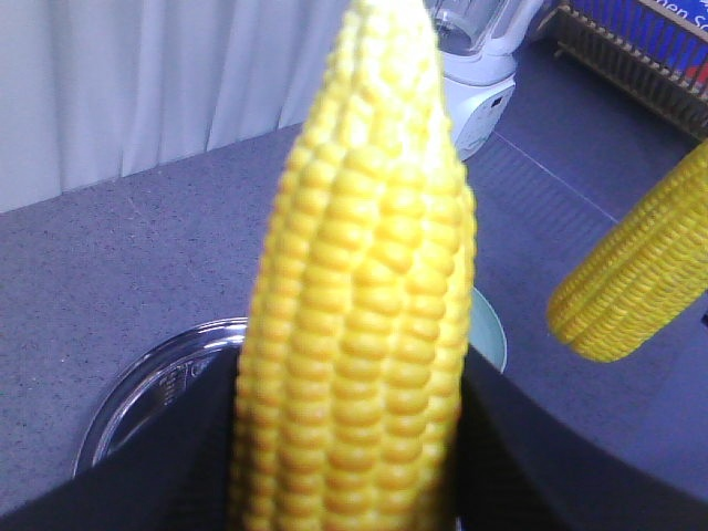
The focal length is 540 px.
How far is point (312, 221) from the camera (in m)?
0.091
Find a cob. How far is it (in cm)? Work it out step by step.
Position in the image: (355, 347)
Opposite edges: (261, 259), (471, 276)
Size in pixels = √((471 - 261)² + (276 - 259)²) = 211 px
Real size ≈ 3.8 cm
Distance from the camera = focal length × real size / size in pixels = 540 × 3.8 / 211 = 9.7 cm
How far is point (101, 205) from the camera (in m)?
0.643
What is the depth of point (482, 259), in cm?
79.3
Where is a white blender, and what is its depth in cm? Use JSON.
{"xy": [488, 80], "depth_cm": 81.8}
